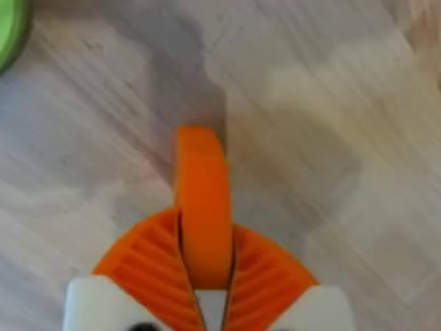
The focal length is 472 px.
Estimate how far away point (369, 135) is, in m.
0.263
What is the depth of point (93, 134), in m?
0.238
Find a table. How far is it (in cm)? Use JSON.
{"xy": [436, 148], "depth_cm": 27.4}
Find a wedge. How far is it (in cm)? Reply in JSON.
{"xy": [203, 206], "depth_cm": 18.4}
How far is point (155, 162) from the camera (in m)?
0.250
